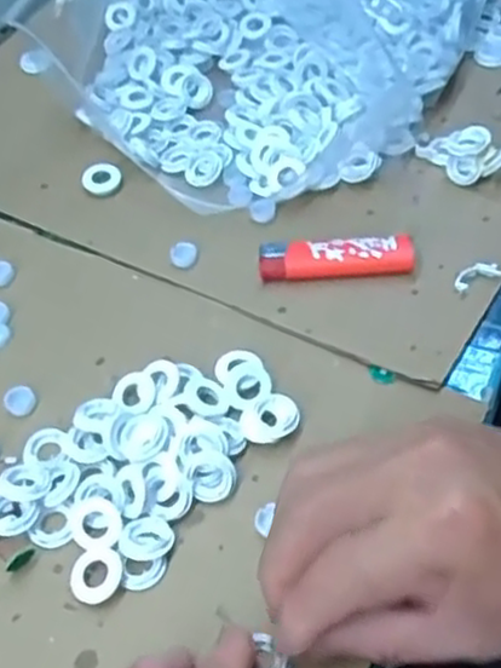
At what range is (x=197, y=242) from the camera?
0.46 m

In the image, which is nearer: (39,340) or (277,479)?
(277,479)

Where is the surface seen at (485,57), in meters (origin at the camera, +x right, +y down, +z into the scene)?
(0.157, -0.184, 0.560)

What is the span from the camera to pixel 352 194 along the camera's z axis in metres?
0.48

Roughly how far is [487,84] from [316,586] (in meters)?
0.38

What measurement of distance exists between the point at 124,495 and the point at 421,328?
16.8 cm

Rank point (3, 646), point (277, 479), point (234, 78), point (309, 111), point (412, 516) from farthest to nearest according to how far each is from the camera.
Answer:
point (234, 78), point (309, 111), point (277, 479), point (3, 646), point (412, 516)

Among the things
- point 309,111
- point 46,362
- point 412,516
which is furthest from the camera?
point 309,111

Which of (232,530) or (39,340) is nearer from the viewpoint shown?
(232,530)

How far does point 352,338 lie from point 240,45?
0.27m

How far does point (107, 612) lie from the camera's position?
13.24 inches

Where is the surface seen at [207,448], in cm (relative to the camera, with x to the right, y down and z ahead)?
(-1.9, 5.1, 37.1)

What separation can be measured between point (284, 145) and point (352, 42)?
0.371ft

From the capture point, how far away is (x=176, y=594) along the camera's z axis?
1.119ft

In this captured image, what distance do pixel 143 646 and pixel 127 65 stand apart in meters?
0.39

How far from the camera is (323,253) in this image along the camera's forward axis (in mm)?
439

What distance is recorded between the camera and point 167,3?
24.02 inches

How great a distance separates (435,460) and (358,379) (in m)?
0.13

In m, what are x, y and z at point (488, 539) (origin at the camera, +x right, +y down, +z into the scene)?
(0.076, 0.065, 0.261)

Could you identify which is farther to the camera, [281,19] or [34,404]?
[281,19]

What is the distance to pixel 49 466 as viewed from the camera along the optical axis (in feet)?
1.23

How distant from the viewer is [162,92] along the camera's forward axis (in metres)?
0.55

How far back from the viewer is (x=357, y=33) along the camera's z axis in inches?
21.84
